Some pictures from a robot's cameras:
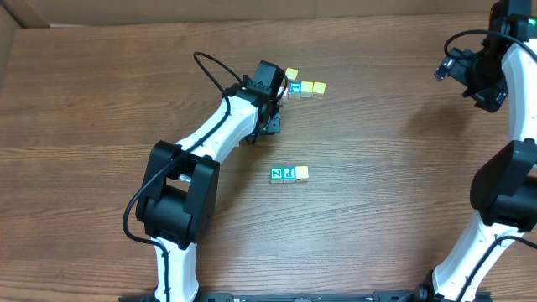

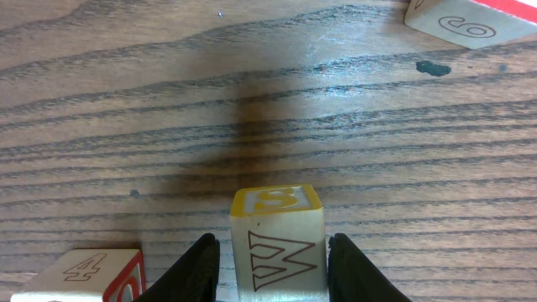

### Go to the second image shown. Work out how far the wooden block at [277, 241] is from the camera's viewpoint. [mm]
84

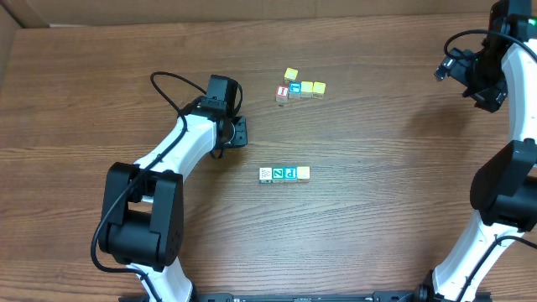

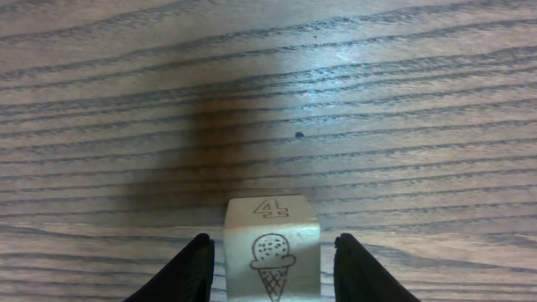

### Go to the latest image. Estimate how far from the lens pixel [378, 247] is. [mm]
123

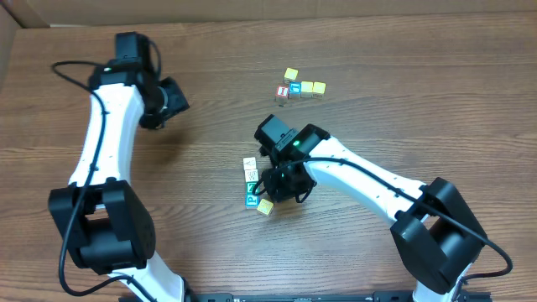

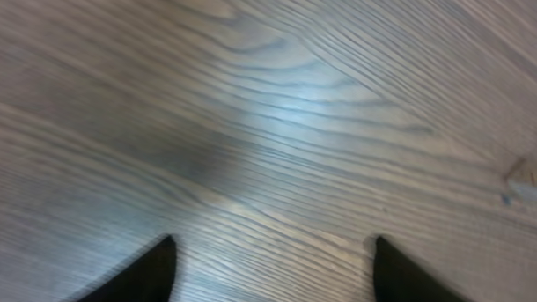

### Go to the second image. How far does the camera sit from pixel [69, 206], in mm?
119

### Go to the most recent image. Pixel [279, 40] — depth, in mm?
201

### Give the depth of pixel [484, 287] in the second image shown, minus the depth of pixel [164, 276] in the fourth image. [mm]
55

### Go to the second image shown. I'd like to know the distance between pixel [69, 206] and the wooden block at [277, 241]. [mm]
92

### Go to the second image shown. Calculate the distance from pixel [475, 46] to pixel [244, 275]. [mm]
113

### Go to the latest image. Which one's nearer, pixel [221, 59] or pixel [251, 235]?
pixel [221, 59]

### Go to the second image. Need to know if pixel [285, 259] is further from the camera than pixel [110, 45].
no

